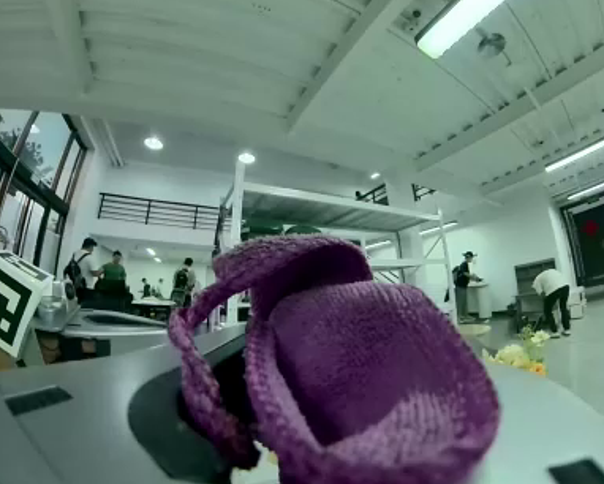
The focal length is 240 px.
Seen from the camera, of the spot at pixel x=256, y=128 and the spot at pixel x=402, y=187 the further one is the spot at pixel x=402, y=187.
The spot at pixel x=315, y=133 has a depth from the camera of 2.34 m.
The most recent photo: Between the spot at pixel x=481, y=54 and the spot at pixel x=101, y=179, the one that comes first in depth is the spot at pixel x=481, y=54.
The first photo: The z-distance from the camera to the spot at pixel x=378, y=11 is 0.96 m.
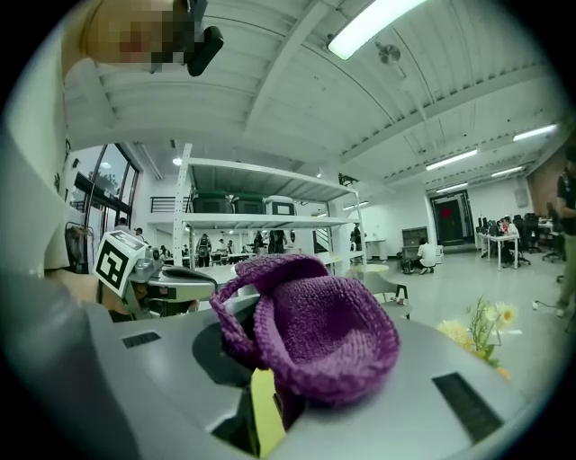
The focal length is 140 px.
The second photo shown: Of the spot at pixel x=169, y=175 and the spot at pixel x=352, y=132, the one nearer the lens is the spot at pixel x=352, y=132.
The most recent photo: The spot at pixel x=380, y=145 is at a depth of 1.85 m.
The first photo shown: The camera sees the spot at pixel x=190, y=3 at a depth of 0.96 m.
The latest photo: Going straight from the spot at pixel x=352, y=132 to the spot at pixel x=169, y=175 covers 7.92 m.
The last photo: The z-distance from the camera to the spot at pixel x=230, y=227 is 1.43 m.
